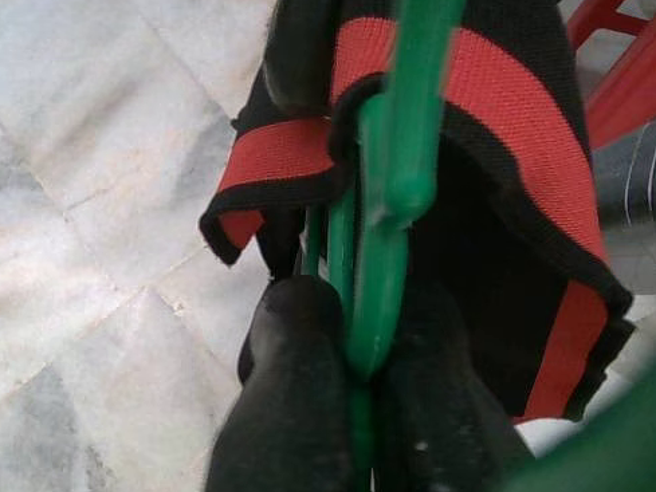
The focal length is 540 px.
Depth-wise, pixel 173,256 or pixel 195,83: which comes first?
pixel 173,256
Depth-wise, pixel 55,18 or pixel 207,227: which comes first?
pixel 207,227
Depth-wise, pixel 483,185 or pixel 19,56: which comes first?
pixel 483,185
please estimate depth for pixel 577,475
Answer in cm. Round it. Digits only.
7
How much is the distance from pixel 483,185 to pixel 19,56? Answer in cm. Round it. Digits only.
113
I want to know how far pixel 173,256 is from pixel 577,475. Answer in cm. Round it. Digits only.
82
